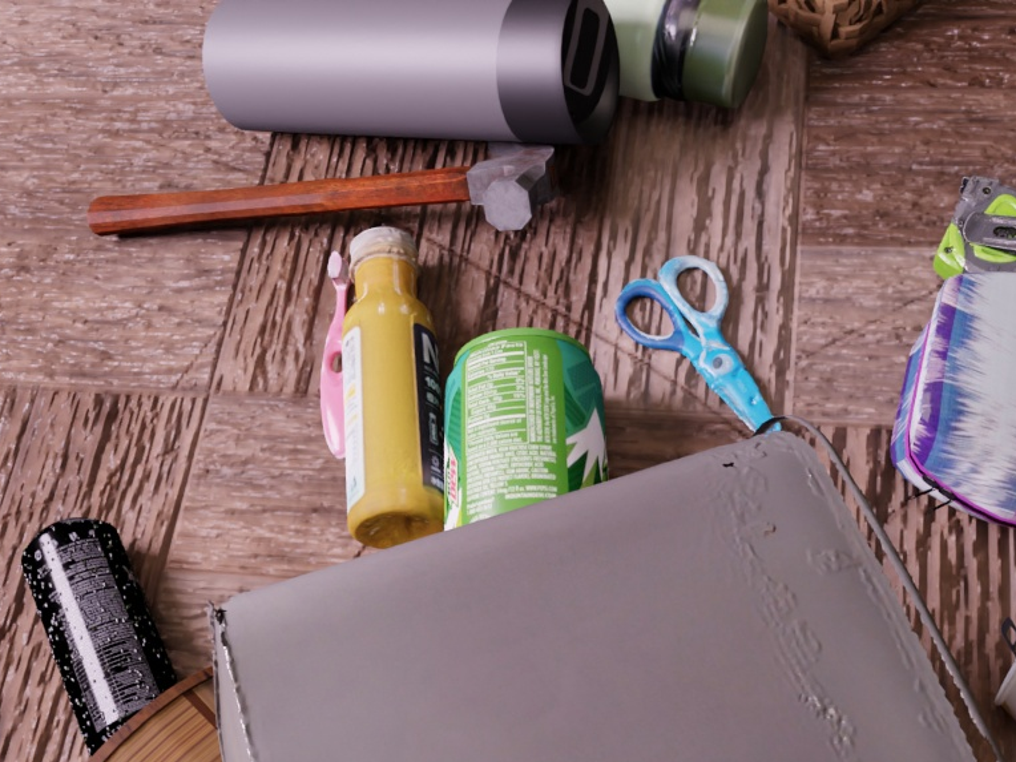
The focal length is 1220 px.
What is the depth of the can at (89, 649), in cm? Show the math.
Edge pixels: (60, 521), (131, 717)
True size parallel to the image plane ~ 10.9 cm
Size in pixels = sqrt((131 - 60)**2 + (717 - 521)**2) = 208 px
Depth = focal length * true size / size in pixels = 1220 * 10.9 / 208 = 63.9 cm
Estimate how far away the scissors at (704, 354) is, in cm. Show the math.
Edge pixels: (616, 300), (772, 417)
True size parallel to the image plane ~ 10.7 cm
Size in pixels = sqrt((772 - 616)**2 + (417 - 300)**2) = 195 px
Depth = focal length * true size / size in pixels = 1220 * 10.7 / 195 = 66.9 cm
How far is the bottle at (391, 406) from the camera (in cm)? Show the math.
Edge pixels: (385, 225), (397, 544)
True size parallel to the image plane ~ 17.6 cm
Size in pixels = sqrt((397 - 385)**2 + (544 - 225)**2) = 319 px
Depth = focal length * true size / size in pixels = 1220 * 17.6 / 319 = 67.3 cm
